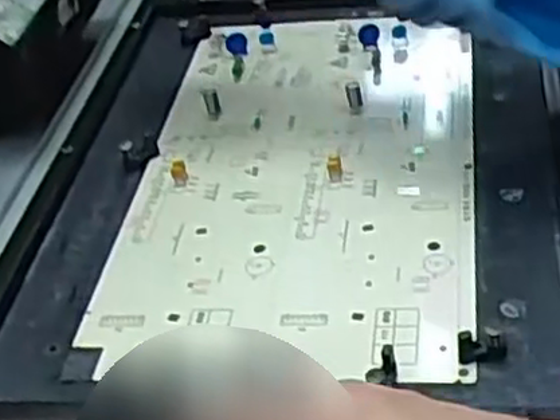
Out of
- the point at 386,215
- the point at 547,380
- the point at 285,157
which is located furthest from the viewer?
the point at 285,157

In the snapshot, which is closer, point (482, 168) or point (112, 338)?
point (112, 338)

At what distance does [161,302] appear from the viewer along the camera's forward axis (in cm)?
40.7

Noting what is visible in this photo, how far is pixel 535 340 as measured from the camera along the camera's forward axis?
36.1 cm

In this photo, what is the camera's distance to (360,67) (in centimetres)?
52.3

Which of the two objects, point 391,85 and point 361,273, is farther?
point 391,85

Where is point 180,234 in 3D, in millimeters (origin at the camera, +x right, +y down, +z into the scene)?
(-48, 12, 444)

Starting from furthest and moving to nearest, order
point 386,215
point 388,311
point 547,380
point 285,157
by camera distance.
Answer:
point 285,157 > point 386,215 > point 388,311 > point 547,380

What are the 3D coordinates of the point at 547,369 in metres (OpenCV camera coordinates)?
(0.105, 0.063, 0.350)

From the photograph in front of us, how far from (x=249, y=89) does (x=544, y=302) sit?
224 millimetres

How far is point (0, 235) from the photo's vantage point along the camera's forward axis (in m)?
0.439

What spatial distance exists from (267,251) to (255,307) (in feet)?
0.115

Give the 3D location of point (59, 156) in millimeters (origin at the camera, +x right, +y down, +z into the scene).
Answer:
(-115, -28, 484)

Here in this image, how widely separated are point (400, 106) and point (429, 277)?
0.430ft

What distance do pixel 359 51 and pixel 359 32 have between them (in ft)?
0.037

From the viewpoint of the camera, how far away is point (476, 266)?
398mm

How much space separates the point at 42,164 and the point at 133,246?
3.09 inches

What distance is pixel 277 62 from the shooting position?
55.3 centimetres

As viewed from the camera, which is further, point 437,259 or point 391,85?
point 391,85

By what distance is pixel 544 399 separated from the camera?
33.9 centimetres

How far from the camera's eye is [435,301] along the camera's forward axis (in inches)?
15.23

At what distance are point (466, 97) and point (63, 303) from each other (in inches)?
9.26

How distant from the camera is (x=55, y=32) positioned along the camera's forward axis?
1.704 feet
